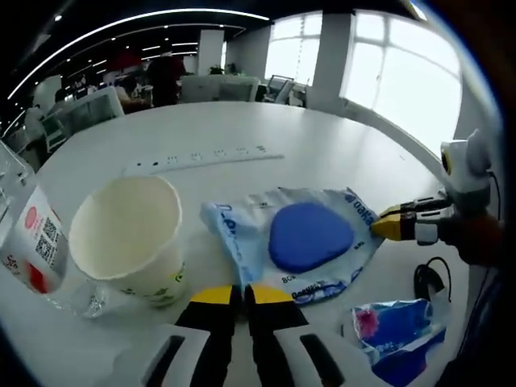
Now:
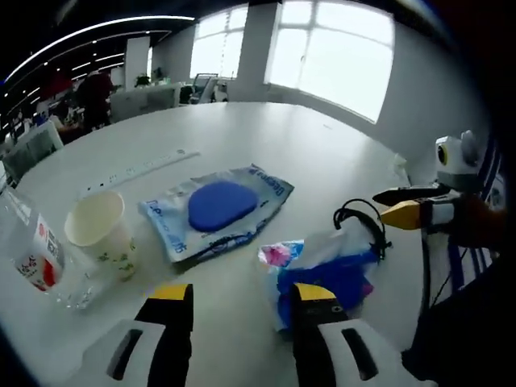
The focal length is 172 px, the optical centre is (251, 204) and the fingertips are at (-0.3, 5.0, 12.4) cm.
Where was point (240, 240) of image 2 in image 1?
[330, 292]
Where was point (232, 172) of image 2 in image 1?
[327, 194]
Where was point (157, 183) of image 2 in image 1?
[230, 181]
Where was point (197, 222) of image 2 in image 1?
[279, 255]
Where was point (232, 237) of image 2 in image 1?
[321, 287]
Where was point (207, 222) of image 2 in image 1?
[293, 257]
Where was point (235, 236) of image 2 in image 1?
[324, 286]
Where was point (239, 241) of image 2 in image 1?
[329, 293]
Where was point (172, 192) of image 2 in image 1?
[254, 200]
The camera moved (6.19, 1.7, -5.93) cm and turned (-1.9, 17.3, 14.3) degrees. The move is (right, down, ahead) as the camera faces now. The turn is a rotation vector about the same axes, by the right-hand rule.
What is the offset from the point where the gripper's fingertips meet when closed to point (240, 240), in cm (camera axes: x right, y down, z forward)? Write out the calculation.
In image 1: (330, 292)
Lens distortion: too large to triangulate
Depth by eye ~ 21.3 cm
Right of the camera = (x - centre x) * depth / focal length = (240 - 251) * 21.3 / 172 = -1.4 cm
Down from the camera = (y - centre y) * depth / focal length = (240 - 204) * 21.3 / 172 = 4.5 cm
From the fingertips = (right, down, depth) - fingertips = (-1.4, 4.5, 21.3) - (-0.3, 5.0, 12.4) = (-1.1, -0.5, 8.9) cm
Is that point where the fingertips would close? no
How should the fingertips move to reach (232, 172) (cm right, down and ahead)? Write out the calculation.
In image 1: (327, 194)
Lens distortion: too large to triangulate
Depth by eye ~ 31.2 cm
Right of the camera = (x - centre x) * depth / focal length = (232 - 251) * 31.2 / 172 = -3.4 cm
Down from the camera = (y - centre y) * depth / focal length = (172 - 204) * 31.2 / 172 = -5.8 cm
From the fingertips = (right, down, depth) - fingertips = (-3.4, -5.8, 31.2) - (-0.3, 5.0, 12.4) = (-3.1, -10.8, 18.8) cm
Is that point where the fingertips would close? no
